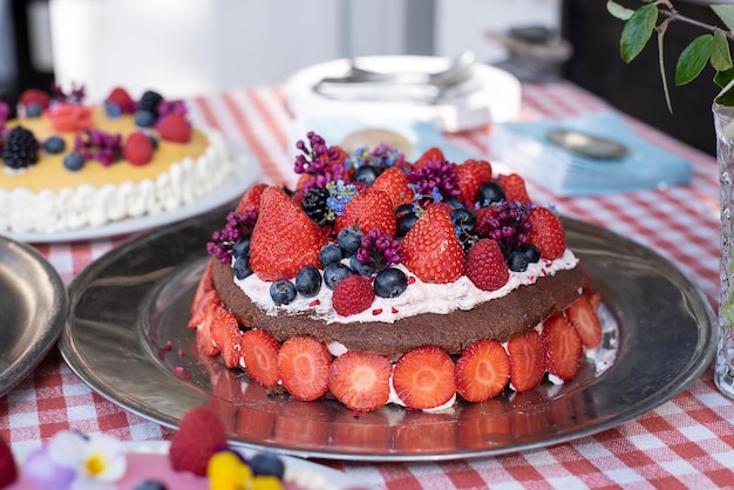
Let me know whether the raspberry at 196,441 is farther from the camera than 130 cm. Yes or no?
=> no
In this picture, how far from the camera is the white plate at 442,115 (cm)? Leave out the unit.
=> 128.1
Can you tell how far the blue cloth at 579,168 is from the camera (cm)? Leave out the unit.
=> 116.3
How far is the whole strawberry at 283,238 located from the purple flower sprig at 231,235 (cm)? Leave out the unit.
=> 5.0
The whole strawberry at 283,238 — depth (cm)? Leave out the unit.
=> 82.1
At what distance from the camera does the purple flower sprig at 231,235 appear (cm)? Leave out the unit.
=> 86.0
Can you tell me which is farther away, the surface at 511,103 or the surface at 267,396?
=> surface at 511,103
